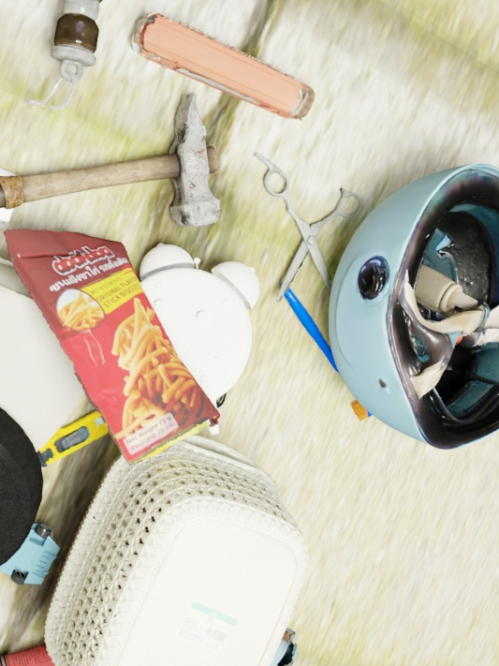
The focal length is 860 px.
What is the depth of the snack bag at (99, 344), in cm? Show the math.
Endpoints: (26, 228), (155, 451)
Actual size ~ 21.3 cm
Apparent size = sqrt((155 - 26)**2 + (451 - 228)**2) = 258 px
Distance from the camera = focal length * actual size / apparent size = 860 * 21.3 / 258 = 71.0 cm
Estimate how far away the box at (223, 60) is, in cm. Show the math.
Endpoints: (134, 29), (311, 105)
Actual size ~ 18.0 cm
Apparent size = sqrt((311 - 134)**2 + (105 - 29)**2) = 193 px
Distance from the camera = focal length * actual size / apparent size = 860 * 18.0 / 193 = 80.2 cm
